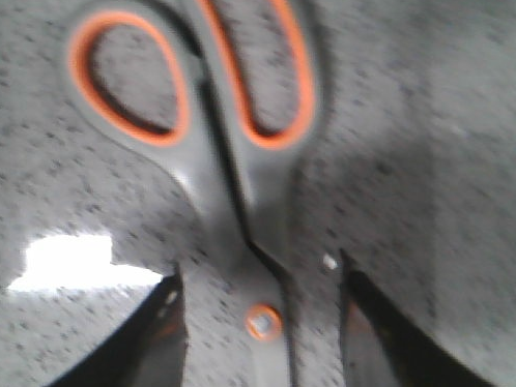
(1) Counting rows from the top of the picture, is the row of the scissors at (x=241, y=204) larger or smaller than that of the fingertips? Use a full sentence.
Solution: The row number is smaller for the scissors at (x=241, y=204).
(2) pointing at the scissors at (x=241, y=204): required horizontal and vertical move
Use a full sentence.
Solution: Pointing the fingers straight at the scissors at (x=241, y=204) calls for a shift of 7 mm left and 7 mm up.
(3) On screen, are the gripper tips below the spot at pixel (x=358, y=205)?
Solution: Yes.
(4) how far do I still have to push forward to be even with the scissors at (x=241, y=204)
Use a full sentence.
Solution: The scissors at (x=241, y=204) lie ahead of the gripper tips, along the gripper axis, by 44 mm.
